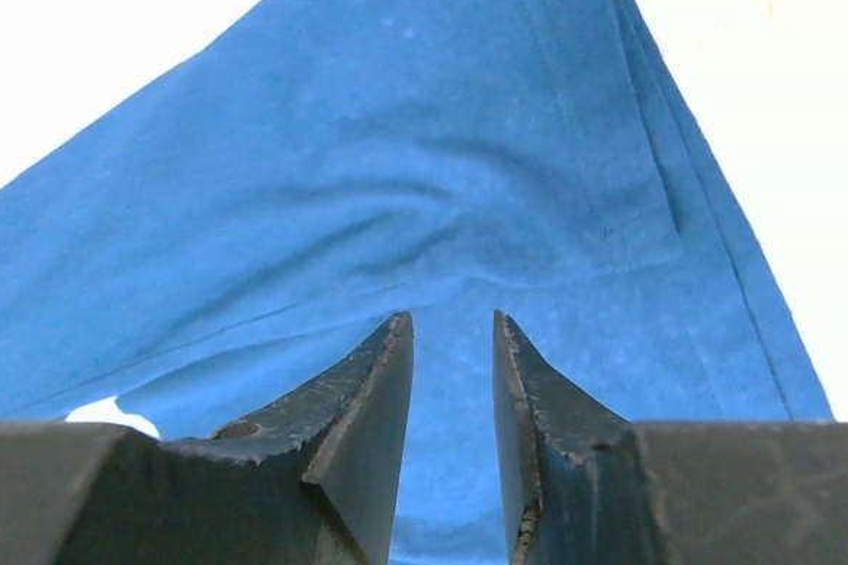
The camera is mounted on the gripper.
Along the approach direction, how far is the navy cloth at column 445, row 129 past the fingertips? Roughly 8.7 cm ahead of the tips.
Give the lateral move that would center the gripper on the navy cloth. Close to 0.5 cm to the left.
